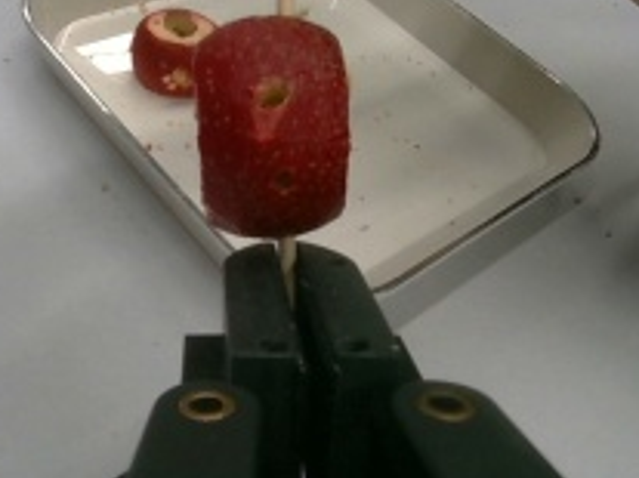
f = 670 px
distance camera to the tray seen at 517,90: 25 cm
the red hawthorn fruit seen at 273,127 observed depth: 8 cm
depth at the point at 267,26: 8 cm
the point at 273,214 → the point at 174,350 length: 8 cm
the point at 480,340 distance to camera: 19 cm
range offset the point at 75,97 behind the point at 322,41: 11 cm
